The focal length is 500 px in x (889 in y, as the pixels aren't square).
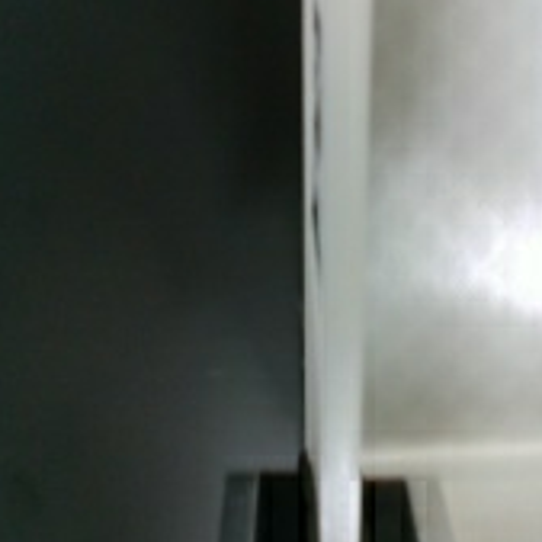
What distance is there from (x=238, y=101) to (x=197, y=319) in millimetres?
33

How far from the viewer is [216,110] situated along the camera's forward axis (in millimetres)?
116

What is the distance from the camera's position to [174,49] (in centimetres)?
11.3

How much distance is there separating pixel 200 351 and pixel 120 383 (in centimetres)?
2.1

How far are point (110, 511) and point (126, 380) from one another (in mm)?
24

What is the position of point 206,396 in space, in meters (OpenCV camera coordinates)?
(-0.016, 0.018, 0.133)

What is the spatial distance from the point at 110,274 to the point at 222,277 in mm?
27

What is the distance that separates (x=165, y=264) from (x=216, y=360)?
19 millimetres

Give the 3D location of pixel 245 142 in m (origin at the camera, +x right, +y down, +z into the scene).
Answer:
(-0.006, -0.017, 0.118)

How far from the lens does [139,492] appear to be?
0.139m

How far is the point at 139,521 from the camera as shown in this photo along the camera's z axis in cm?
14.1

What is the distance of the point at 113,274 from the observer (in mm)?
124

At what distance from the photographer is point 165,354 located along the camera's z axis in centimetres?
13.0

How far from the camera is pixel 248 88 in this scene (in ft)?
0.377

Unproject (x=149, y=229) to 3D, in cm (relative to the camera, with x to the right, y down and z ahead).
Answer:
(-2.9, -0.6, 12.2)

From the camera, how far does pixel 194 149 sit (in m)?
0.118

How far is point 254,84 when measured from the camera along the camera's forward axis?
115 mm
